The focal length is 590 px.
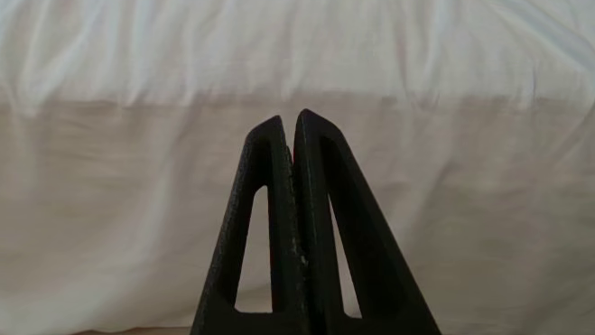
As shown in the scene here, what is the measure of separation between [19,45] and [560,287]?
0.403 m

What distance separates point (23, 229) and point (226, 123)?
168mm

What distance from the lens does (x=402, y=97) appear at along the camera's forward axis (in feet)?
1.152

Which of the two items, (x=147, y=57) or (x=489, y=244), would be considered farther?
(x=489, y=244)

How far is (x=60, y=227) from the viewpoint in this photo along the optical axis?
38.9 centimetres

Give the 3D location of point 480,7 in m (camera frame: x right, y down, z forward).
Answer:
(0.113, -0.100, 0.377)

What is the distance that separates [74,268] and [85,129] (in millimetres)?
119

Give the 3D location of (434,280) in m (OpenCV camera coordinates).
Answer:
(0.097, 0.081, 0.434)

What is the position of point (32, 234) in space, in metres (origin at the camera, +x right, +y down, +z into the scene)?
(-0.185, 0.047, 0.394)

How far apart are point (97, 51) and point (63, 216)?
0.381ft

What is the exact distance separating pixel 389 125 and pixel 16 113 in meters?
0.224

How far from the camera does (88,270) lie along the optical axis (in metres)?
0.407

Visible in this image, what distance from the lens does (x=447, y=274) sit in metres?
0.429

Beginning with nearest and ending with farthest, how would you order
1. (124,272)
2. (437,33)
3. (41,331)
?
(437,33) → (124,272) → (41,331)

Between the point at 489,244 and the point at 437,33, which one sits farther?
the point at 489,244

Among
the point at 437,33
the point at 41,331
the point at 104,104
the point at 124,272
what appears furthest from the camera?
the point at 41,331

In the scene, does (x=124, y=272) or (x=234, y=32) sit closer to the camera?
(x=234, y=32)

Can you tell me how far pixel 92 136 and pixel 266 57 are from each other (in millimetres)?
117

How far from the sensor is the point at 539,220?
0.393m

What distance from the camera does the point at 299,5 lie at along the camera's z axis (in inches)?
14.33

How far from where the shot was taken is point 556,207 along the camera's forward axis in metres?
0.387

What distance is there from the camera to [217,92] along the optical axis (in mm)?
343

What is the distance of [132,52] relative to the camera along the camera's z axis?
34.5cm
